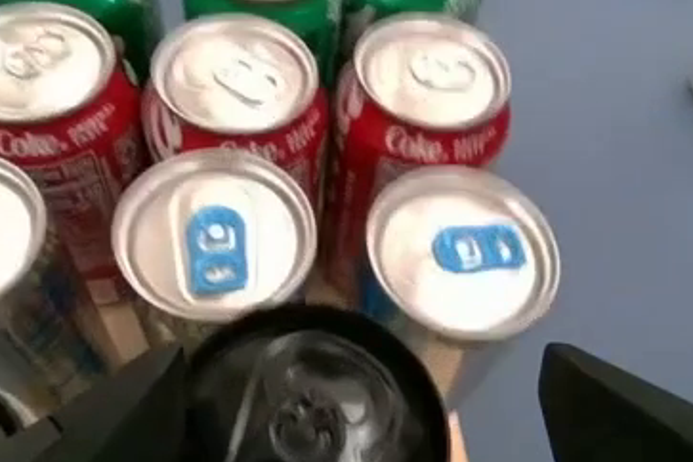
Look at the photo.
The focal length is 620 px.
[request] If a box is put right beside the black can at pixel column 315, row 445 on its right-hand side in the picture, is it horizontally closer to the slim can at pixel column 461, row 281 than the black can at pixel column 315, row 445 is?
[reply] yes
[request] Were the wrist camera rolled upside down about its lens axis, would the slim can at pixel column 461, row 281 show up to the left or right of the black can at pixel column 315, row 445?
[reply] left
